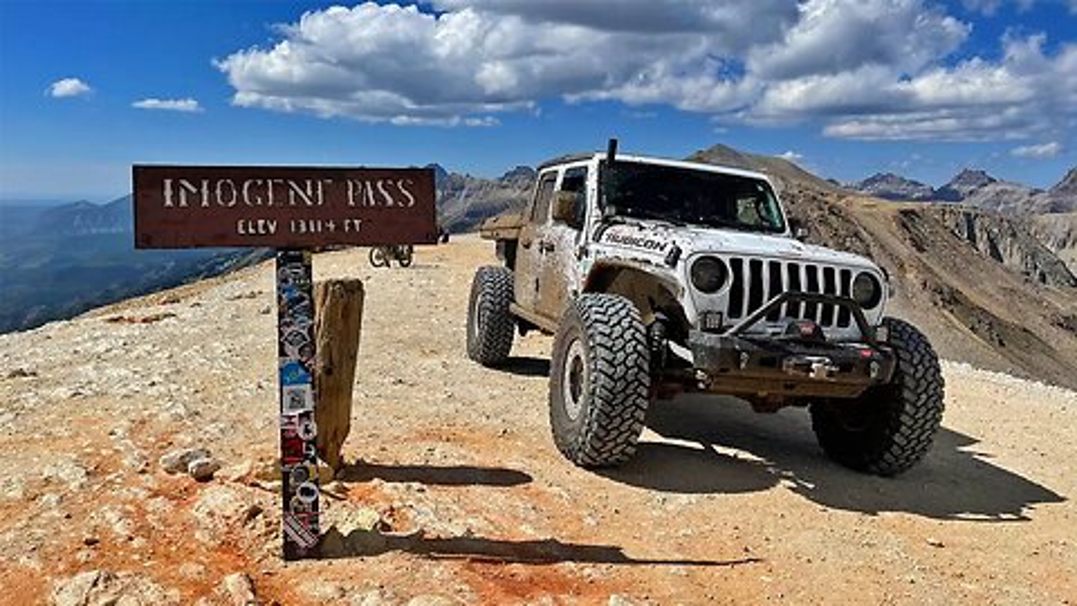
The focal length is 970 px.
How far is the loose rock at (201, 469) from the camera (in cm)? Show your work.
Opposite edges: (186, 467), (220, 467)
Real size ≈ 19.7 cm
Size in pixels = 220 - 186 = 34 px
Distance from the camera = focal length · real size / size in pixels = 970 · 19.7 / 34 = 562.0 cm
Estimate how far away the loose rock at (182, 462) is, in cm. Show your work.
Opposite edges: (160, 465), (211, 455)
Real size ≈ 30.8 cm
Size in pixels = √((211 - 160)² + (465 - 455)²) = 52 px
Distance from the camera = focal length · real size / size in pixels = 970 · 30.8 / 52 = 574.5 cm
